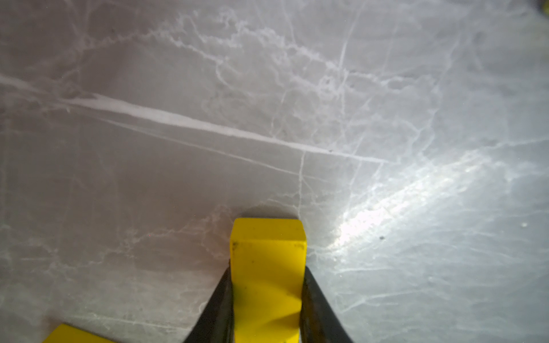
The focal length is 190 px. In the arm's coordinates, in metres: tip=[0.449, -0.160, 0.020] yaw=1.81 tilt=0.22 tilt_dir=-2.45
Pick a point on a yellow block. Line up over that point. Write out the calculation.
Yellow block: at (267, 252)
Spot straight below the gripper: (268, 277)
Offset right in the image ≈ 0.000 m
Offset up in the image ≈ 0.022 m
Image right, in the arm's axes = (cos(yaw), sin(yaw)) = (cos(1.81), sin(1.81)) = (-0.237, 0.972)
Image up, in the arm's axes = (-sin(yaw), cos(yaw)) = (-0.972, -0.237)
Move = offset right · image right + offset up · image up = 0.000 · (-0.237, 0.972) + 0.022 · (-0.972, -0.237) = (-0.021, -0.005) m
New position = tip + move = (0.449, -0.160) + (-0.021, -0.005) = (0.428, -0.165) m
Distance to move = √((-0.021)² + (-0.005)²) = 0.022 m
Lined up to begin with (within 0.02 m)? 0.022 ≥ 0.02, so no
